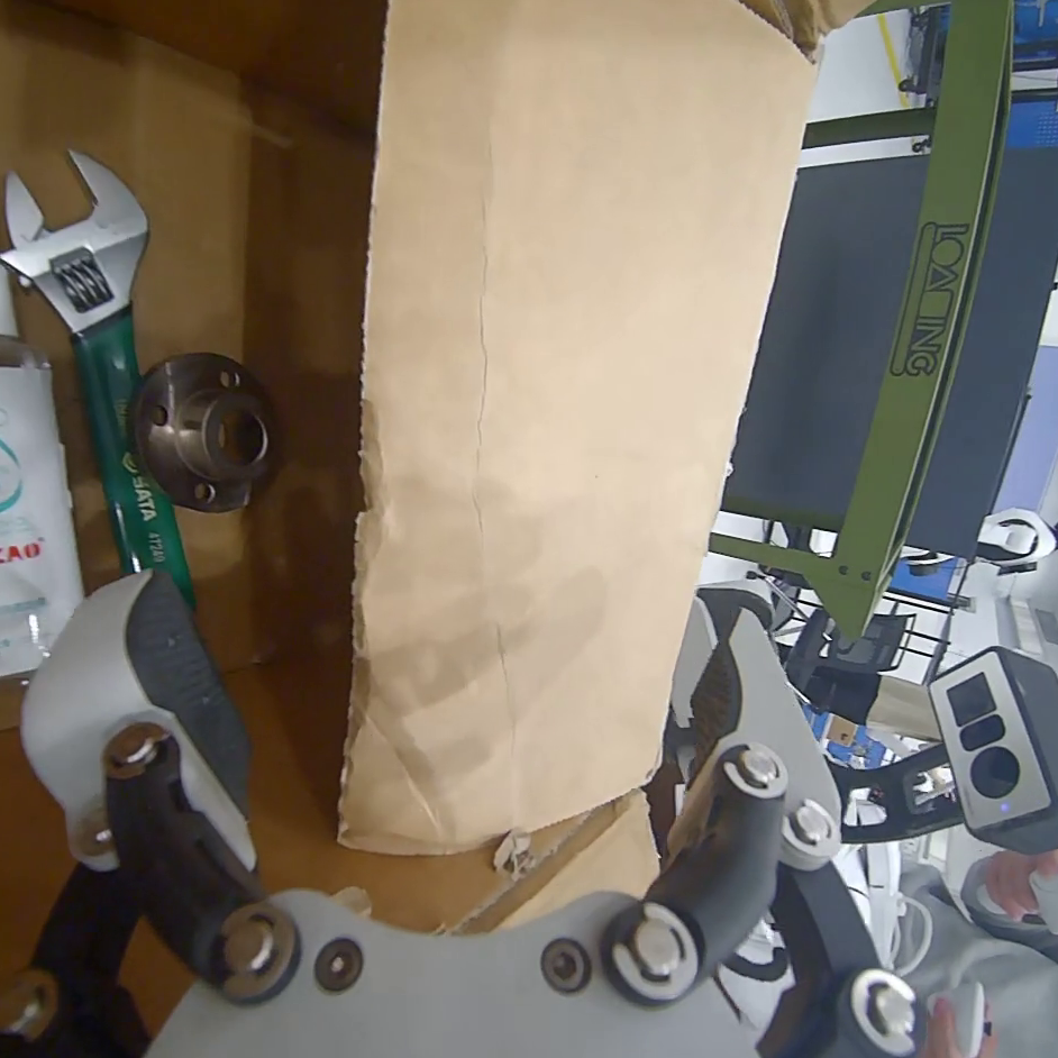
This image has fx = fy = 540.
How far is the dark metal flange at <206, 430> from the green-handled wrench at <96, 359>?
~0.038 metres
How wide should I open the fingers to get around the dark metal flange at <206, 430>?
~0.046 metres
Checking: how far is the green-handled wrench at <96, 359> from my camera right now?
~0.165 metres
